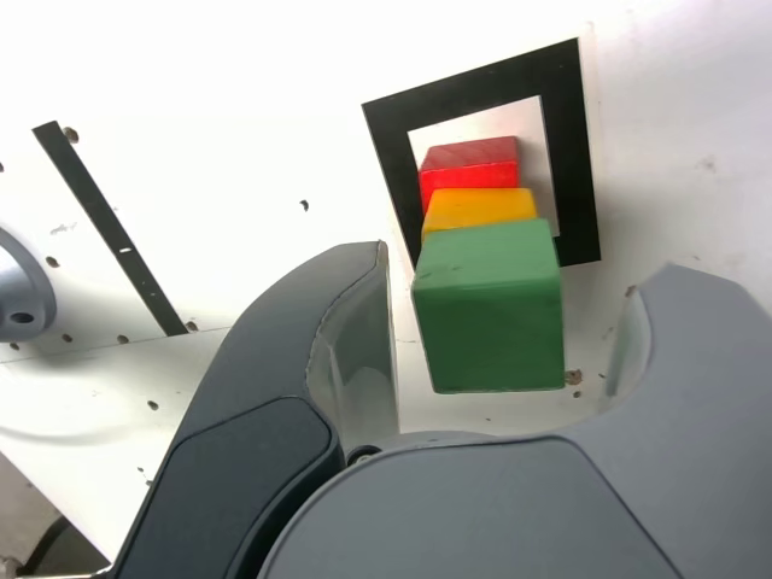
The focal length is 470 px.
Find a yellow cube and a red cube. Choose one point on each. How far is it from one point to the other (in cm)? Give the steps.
Yellow cube: pixel (454, 208), depth ≈ 17.8 cm
Red cube: pixel (484, 163), depth ≈ 19.2 cm
Difference across the image ≈ 2.5 cm
Depth difference = 19.2 − 17.8 = 1.4 cm
Distance = √(difference across the image² + depth difference²) = √(2.5² + 1.4²) = 2.9 cm
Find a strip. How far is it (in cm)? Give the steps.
Location: (50, 135)
Edge pixels: (43, 125), (180, 334)
Apparent size = √((180 − 43)² + (334 − 125)²) = 250 px
True size ≈ 14.9 cm
Depth = focal length × true size / apparent size = 470 × 14.9 / 250 = 28.0 cm
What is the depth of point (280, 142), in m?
0.24
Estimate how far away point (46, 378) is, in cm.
39.1
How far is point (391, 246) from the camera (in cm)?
26.2
